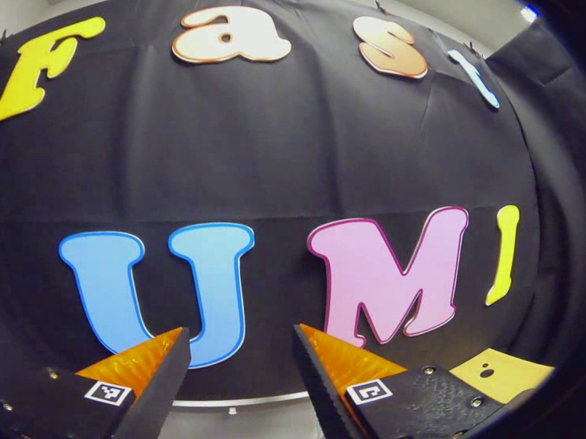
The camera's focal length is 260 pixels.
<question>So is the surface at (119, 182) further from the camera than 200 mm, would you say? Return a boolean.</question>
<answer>True</answer>
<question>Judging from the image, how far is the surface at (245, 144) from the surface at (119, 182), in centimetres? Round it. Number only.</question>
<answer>21</answer>
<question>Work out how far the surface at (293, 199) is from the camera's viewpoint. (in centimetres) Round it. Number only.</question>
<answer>39</answer>
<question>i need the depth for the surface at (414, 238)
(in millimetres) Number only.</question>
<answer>441</answer>
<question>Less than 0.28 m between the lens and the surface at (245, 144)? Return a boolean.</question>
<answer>False</answer>
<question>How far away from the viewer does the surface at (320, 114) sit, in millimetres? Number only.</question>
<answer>417</answer>
